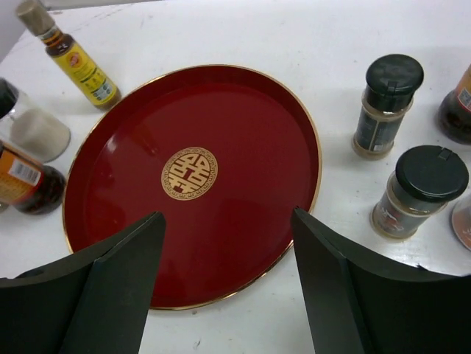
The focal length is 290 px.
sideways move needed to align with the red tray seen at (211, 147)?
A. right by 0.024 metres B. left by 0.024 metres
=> B
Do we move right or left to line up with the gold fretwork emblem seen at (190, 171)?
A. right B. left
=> B
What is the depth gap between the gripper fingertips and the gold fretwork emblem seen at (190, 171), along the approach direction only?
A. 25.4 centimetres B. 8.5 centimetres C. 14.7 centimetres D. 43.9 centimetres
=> C
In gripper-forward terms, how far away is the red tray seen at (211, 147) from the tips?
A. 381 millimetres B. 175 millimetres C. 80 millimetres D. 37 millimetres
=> B
